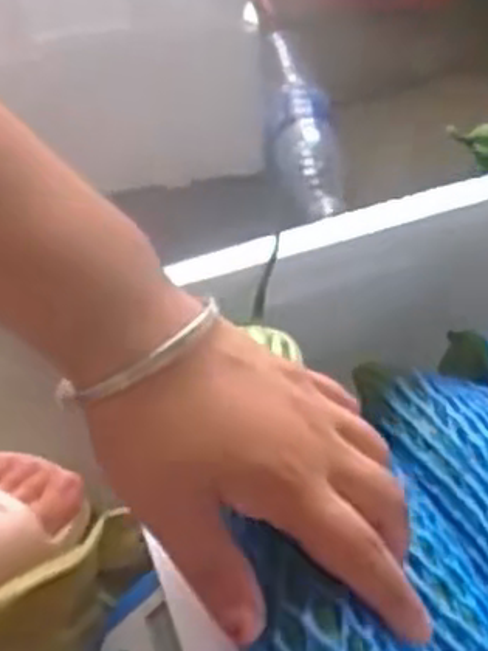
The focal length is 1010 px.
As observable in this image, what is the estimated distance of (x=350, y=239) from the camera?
48.5cm

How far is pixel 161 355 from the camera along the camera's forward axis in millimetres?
342

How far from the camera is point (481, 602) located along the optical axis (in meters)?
0.412

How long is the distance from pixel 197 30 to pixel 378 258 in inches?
15.04

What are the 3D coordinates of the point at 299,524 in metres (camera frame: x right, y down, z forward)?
(0.020, 0.069, 0.350)

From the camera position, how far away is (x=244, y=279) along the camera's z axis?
18.96 inches

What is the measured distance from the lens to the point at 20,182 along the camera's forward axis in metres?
0.343

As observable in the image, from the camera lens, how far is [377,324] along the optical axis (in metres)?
0.525

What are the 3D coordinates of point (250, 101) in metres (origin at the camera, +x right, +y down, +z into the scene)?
(0.007, -0.188, 0.873)

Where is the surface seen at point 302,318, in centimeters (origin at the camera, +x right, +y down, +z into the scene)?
(3.0, -0.3, 50.9)

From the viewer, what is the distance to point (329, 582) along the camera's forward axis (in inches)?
14.01

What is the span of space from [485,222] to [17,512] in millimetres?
351

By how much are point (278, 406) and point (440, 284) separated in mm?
186

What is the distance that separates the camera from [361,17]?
1.042 meters

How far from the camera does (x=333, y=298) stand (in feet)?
1.663

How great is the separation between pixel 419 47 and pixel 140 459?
784 mm
